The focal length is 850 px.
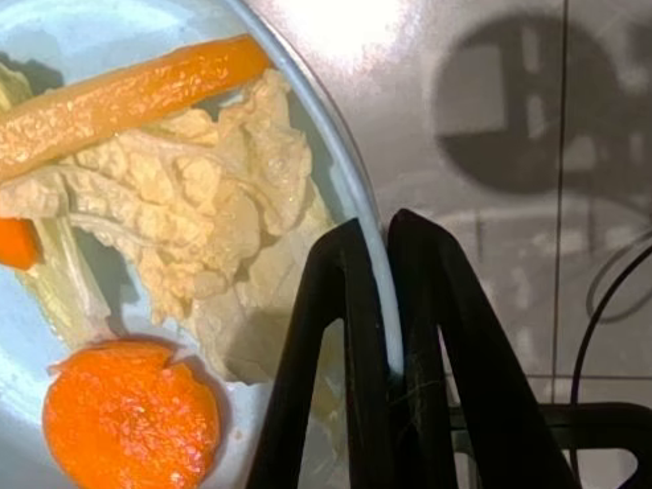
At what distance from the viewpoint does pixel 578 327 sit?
0.77 metres

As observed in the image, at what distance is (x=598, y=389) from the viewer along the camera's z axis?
0.78 meters

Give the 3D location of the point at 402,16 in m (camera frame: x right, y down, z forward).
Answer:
(0.064, -0.193, 0.732)

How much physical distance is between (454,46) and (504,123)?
0.258 feet

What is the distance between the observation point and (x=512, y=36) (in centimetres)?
72.3

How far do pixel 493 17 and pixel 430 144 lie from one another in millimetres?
118

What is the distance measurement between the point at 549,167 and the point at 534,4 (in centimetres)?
13.7

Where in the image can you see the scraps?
(87, 194)

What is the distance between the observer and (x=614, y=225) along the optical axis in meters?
0.75

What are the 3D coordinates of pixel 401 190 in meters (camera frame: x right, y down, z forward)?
(0.067, -0.047, 0.765)

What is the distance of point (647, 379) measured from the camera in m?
0.78

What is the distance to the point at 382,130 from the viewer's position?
2.481 ft

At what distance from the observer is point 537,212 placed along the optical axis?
0.75m

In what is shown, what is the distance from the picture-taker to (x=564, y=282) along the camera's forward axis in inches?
30.11
